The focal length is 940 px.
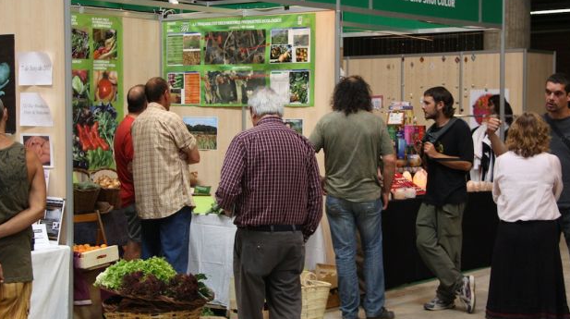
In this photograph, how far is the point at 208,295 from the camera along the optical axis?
5212 mm

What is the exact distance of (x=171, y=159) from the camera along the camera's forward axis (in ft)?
19.3

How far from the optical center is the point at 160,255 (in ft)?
20.1

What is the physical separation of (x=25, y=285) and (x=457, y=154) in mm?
3592

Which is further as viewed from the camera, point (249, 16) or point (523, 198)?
point (249, 16)

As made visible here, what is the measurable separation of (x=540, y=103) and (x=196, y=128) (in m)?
5.90

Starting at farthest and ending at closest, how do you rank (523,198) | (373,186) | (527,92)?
1. (527,92)
2. (373,186)
3. (523,198)

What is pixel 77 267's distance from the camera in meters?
5.47

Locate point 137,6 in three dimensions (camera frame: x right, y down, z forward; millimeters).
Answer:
(-1243, -1290, 7870)

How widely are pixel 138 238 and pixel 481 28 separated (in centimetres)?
409

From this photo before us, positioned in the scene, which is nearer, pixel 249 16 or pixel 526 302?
pixel 526 302

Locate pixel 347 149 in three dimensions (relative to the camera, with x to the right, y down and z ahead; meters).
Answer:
(0.42, -0.07, 6.24)

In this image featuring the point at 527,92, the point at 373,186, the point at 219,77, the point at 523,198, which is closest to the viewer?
the point at 523,198

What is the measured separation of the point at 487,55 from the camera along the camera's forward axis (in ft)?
37.8

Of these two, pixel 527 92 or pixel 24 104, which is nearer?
pixel 24 104

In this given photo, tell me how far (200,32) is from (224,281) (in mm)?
2094

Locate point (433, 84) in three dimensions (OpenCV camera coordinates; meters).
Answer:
(1.89, -0.95, 11.99)

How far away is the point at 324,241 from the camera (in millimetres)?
6994

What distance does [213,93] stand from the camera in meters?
7.54

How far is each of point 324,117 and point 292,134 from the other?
175cm

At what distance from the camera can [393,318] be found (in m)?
6.63

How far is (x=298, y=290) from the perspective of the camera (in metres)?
4.76

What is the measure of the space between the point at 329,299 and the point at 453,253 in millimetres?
958
